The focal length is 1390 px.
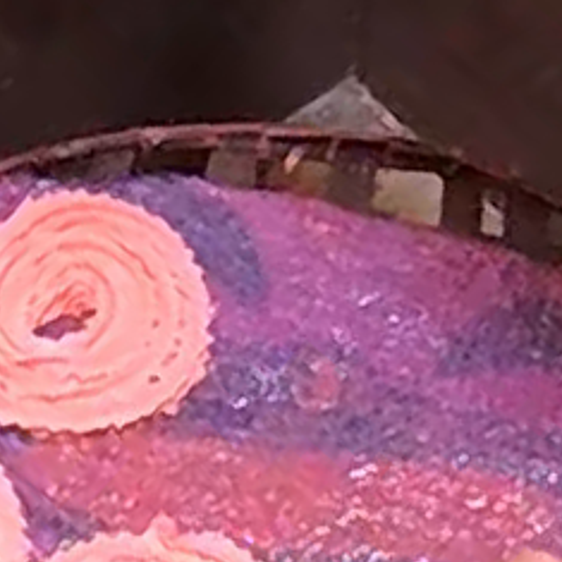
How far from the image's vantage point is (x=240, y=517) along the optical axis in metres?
0.41

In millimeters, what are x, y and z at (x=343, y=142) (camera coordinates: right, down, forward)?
(21, -49, 491)

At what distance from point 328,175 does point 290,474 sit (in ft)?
0.38

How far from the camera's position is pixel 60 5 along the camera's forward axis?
0.55m

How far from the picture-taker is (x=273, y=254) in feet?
1.51

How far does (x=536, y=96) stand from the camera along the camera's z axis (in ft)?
2.13

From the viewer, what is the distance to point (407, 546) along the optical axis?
0.41 m

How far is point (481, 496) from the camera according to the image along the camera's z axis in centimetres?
41.7

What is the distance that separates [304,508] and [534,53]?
0.30 meters

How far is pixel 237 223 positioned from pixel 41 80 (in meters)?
0.14

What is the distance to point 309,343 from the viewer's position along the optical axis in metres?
0.45

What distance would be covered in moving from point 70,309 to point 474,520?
139mm

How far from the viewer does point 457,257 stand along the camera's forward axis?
468 millimetres

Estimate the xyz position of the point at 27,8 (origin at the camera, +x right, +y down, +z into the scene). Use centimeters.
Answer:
(-10.0, -10.8, 54.0)

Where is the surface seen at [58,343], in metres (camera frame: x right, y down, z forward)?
(-0.070, 0.020, 0.433)

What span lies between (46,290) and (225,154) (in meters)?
0.09

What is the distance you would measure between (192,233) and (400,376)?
84mm

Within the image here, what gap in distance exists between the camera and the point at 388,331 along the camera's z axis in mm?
450
